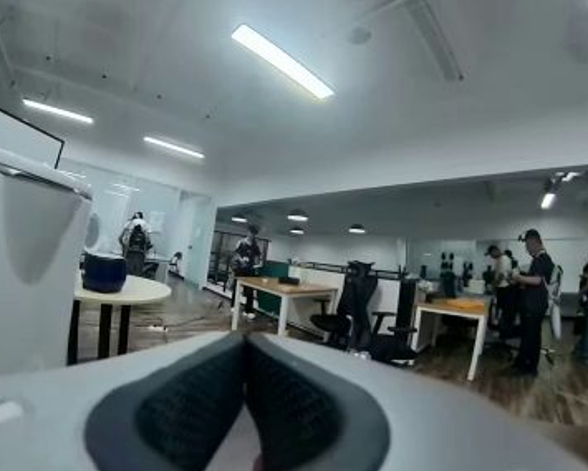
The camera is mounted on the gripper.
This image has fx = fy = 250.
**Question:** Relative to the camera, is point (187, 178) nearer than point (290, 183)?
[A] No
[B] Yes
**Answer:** A

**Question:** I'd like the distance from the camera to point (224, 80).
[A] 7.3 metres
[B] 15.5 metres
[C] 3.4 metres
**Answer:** C

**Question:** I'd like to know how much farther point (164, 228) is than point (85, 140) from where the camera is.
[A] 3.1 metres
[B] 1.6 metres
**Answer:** B

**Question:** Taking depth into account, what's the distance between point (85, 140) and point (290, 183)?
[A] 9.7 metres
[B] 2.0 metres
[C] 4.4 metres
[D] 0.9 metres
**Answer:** C

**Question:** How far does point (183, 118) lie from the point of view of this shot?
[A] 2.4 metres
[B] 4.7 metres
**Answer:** B

